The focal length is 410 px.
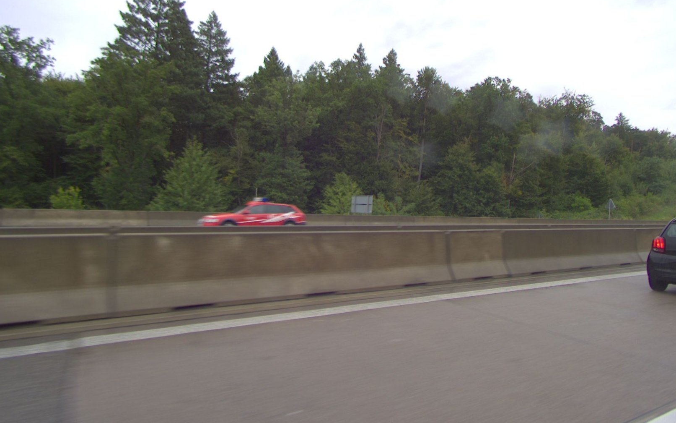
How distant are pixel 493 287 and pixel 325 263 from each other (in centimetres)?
318

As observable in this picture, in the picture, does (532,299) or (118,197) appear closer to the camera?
(532,299)

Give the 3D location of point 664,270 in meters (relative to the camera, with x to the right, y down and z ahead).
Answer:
(4.87, 0.85, 6.17)

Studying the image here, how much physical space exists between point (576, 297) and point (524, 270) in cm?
250

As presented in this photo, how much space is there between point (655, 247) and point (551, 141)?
79928 millimetres

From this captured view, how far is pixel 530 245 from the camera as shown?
9.84 meters

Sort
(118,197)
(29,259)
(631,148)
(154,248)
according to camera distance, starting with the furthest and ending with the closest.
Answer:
1. (118,197)
2. (631,148)
3. (154,248)
4. (29,259)

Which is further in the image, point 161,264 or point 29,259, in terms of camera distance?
point 161,264

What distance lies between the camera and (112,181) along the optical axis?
39894 mm

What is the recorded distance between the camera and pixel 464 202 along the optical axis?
205 ft

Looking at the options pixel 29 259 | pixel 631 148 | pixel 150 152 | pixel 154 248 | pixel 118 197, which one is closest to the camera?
pixel 29 259

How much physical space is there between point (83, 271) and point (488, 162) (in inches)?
2747

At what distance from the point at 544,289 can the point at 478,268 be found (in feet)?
4.94

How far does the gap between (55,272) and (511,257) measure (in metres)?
8.56

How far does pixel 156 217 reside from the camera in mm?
21809

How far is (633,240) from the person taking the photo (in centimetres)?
646

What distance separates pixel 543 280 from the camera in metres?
8.48

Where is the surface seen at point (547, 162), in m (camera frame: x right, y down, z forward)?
(40.60, -9.16, 79.69)

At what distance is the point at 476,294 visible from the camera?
6890mm

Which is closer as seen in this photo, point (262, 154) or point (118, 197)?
point (118, 197)

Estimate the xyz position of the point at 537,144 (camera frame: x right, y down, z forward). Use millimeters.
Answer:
(32276, -10429, 66369)

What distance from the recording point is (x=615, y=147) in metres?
6.73

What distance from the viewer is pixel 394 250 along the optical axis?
25.4ft
